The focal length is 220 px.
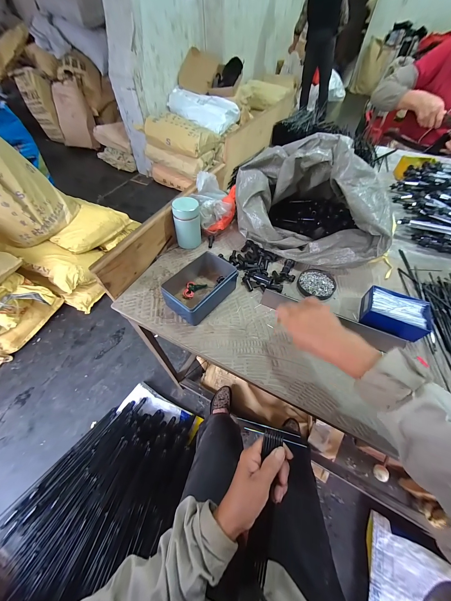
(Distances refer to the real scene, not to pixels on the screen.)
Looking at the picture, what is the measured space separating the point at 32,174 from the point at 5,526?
5.725 ft

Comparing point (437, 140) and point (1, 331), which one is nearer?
point (437, 140)

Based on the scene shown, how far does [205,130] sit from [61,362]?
2328 millimetres

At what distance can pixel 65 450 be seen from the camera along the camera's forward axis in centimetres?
103.9

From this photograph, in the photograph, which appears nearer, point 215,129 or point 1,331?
point 1,331

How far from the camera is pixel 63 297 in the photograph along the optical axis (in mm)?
1481

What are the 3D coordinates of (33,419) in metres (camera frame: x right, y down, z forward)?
(-1.002, 0.622, 1.128)

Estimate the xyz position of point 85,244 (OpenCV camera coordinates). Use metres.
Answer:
(-0.931, -0.370, 1.430)

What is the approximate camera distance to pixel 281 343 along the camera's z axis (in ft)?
1.41

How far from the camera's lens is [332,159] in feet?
1.44

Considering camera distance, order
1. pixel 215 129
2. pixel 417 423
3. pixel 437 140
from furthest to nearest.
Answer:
1. pixel 215 129
2. pixel 437 140
3. pixel 417 423

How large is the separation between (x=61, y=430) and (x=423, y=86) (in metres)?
2.50

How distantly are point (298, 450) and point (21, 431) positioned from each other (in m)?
1.41

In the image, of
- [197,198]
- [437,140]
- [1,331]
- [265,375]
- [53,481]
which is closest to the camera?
[265,375]

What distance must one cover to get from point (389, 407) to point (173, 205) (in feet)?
1.78

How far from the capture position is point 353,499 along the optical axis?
878 mm

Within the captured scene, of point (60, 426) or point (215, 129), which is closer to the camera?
point (60, 426)

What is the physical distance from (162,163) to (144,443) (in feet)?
8.45

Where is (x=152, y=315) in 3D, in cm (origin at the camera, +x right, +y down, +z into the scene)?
(-15.8, 3.2, 46.9)

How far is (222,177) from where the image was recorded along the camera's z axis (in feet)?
2.36

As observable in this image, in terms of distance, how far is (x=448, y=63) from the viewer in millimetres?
988

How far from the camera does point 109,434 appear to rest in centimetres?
99.2

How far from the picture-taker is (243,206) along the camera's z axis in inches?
20.91
